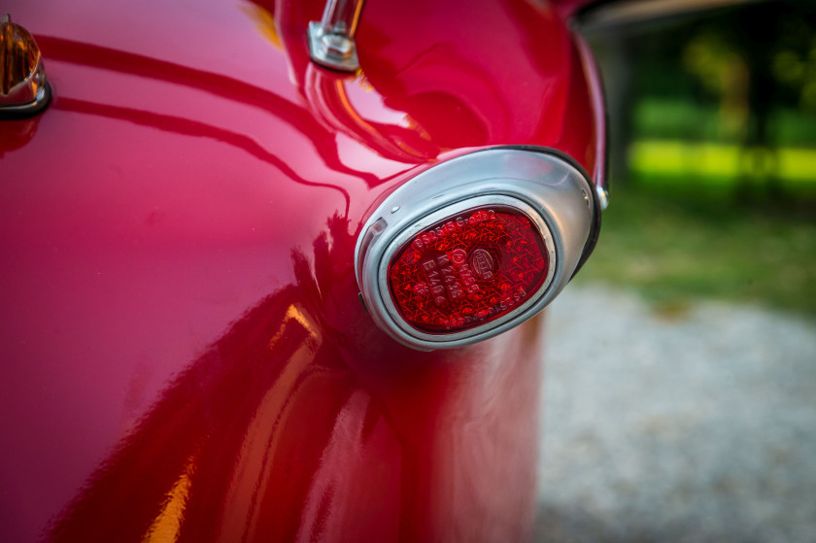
Actual length of the chrome taillight housing, please.
[A] 13.1 cm
[B] 8.4 cm
[A] 13.1 cm
How wide do my fingers need to spread to hold the chrome taillight housing?
[A] 86.8 cm
[B] 9.1 cm
[C] 40.9 cm
[D] 19.3 cm
[B] 9.1 cm
If I'm looking through this camera, how far away is the chrome taillight housing?
[A] 39.4 cm
[B] 59.5 cm
[B] 59.5 cm
Q: distance between the chrome taillight housing @ column 474, row 245 and the red taillight lens @ column 467, row 270?
1.4 cm
What would a ruler say the red taillight lens is, lengthwise?
[A] 1.0 cm
[B] 2.1 cm
[C] 8.2 cm
[D] 4.1 cm
[C] 8.2 cm
